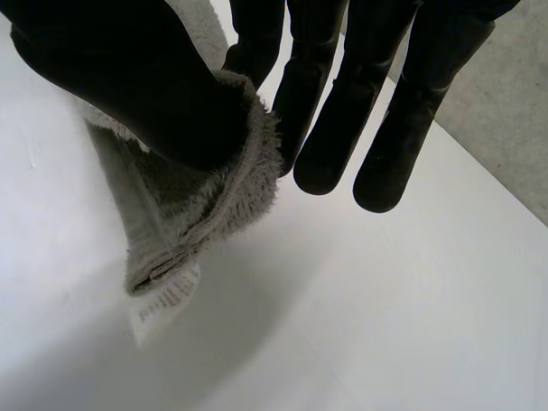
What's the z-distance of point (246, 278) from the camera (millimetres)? roughly 235 millimetres
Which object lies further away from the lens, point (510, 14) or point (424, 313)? point (510, 14)
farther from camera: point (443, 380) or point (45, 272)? point (443, 380)
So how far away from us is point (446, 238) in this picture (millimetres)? roughly 394 millimetres
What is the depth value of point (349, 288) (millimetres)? roughly 275 millimetres
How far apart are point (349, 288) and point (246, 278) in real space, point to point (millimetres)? roughly 88 millimetres
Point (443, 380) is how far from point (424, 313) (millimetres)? roughly 52 millimetres
